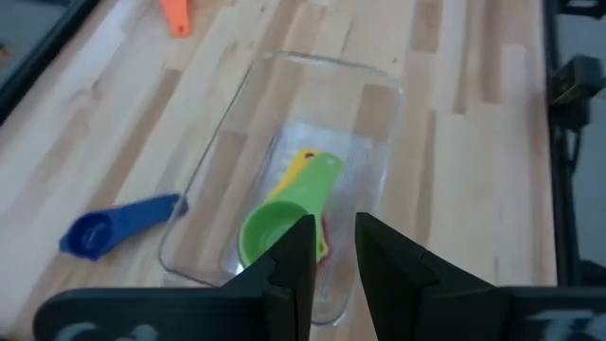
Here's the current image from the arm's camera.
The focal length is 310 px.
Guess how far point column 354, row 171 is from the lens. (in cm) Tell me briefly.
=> 37.3 cm or so.
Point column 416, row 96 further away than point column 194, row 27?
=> no
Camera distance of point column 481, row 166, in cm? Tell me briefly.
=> Maybe 36.5 cm.
